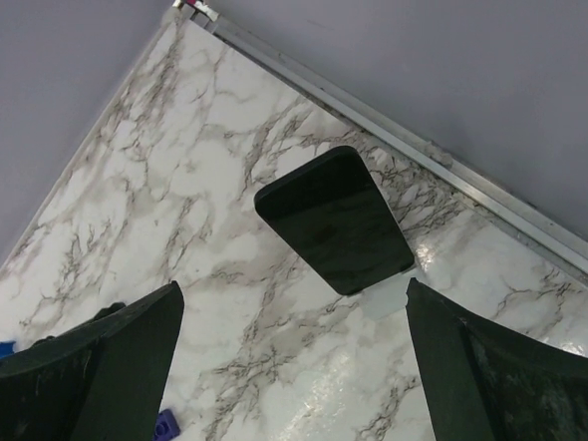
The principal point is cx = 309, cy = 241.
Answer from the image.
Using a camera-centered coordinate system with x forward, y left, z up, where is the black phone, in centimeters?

(24.8, -1.2, 2.0)

